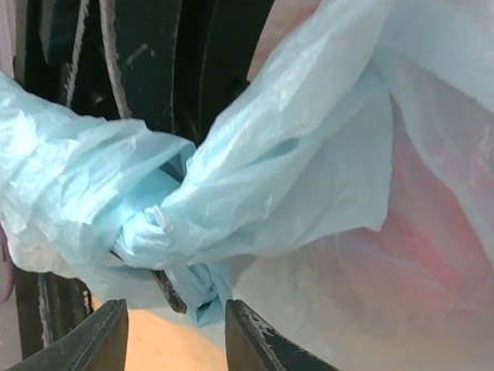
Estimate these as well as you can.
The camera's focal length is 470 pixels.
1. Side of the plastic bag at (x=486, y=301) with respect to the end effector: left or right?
Right for the plastic bag at (x=486, y=301).
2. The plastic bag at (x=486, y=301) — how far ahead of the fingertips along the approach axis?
4.1 cm forward.
